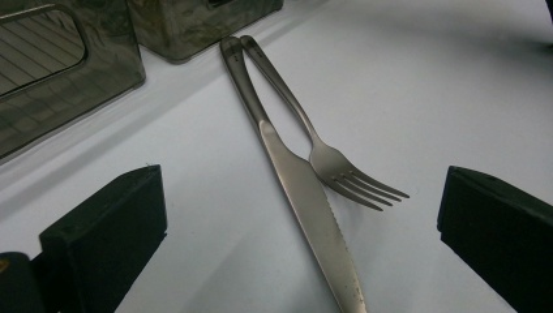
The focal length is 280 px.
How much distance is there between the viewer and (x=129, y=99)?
0.19 meters

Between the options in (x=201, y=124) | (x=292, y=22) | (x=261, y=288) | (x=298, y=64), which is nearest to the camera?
(x=261, y=288)

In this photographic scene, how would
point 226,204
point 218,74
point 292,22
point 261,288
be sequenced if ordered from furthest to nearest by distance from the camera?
point 292,22 > point 218,74 > point 226,204 > point 261,288

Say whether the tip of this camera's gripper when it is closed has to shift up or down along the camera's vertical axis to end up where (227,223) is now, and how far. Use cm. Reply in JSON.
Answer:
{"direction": "down", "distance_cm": 2.6}

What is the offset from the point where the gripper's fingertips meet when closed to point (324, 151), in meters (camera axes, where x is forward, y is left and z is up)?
(0.058, -0.019, 0.010)

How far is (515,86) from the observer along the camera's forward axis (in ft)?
0.82

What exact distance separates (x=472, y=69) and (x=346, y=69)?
0.13 meters

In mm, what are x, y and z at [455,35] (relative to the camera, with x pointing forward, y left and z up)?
(302, -193, 130)

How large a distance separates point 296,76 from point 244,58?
46mm

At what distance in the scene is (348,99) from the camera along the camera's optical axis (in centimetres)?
21.2

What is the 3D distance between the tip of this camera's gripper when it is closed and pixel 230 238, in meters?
0.05

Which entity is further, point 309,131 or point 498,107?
point 498,107

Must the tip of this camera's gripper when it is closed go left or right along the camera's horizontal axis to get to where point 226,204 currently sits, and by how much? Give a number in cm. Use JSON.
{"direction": "left", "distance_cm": 3.6}

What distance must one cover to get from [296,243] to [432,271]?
0.07 meters

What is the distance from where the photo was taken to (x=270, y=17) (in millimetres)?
281

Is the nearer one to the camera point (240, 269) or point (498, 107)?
point (240, 269)

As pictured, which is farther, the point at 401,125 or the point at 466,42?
the point at 466,42

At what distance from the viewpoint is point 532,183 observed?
177mm

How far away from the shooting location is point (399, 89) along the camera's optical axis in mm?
228

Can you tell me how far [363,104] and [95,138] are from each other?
17.9 centimetres

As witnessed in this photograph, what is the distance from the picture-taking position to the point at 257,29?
0.863 ft

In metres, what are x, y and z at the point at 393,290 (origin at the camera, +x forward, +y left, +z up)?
(0.127, -0.053, -0.060)

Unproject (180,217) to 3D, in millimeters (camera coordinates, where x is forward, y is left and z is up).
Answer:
(139, 47, -30)

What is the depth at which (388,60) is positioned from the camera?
0.26 m

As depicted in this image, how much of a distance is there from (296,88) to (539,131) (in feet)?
0.61

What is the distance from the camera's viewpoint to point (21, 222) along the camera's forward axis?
0.426 feet

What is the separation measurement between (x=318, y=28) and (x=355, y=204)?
20.0 cm
